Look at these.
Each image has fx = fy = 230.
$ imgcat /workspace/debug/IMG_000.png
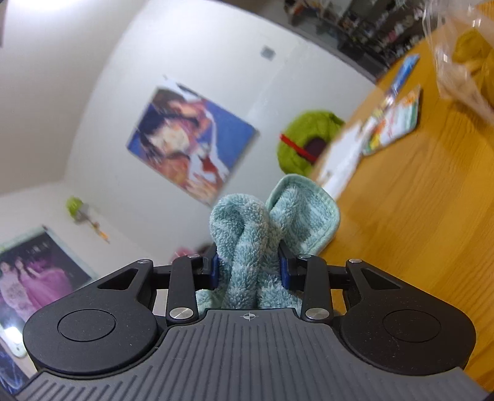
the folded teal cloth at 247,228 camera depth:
0.1 metres
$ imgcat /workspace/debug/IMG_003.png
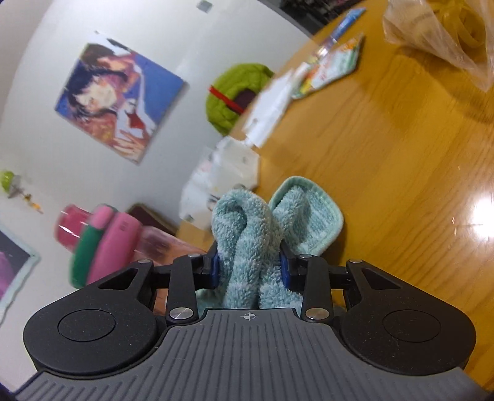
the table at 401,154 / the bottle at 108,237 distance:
0.2 metres
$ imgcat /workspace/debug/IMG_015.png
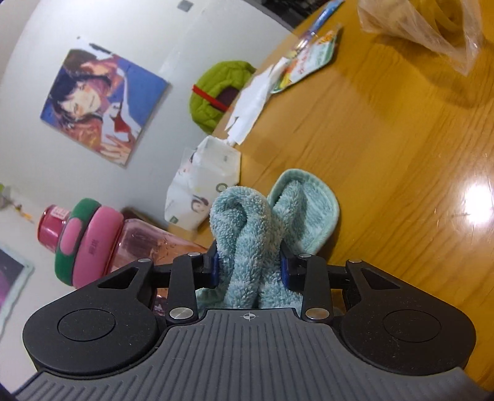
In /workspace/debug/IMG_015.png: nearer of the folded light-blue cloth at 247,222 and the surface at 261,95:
the folded light-blue cloth at 247,222
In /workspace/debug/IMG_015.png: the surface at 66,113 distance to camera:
1.2 metres
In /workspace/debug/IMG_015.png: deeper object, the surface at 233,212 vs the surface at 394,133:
the surface at 394,133
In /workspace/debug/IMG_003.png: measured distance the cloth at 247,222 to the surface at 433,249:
0.1 metres
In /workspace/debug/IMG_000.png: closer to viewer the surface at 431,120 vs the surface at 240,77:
the surface at 431,120
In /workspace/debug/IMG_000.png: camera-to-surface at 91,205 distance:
1.5 metres
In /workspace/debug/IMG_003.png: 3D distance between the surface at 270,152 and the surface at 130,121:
1.4 metres
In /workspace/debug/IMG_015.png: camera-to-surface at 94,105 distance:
1.2 metres
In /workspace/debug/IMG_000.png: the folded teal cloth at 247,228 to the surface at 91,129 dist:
1.8 metres
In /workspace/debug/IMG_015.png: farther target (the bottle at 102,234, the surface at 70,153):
the surface at 70,153
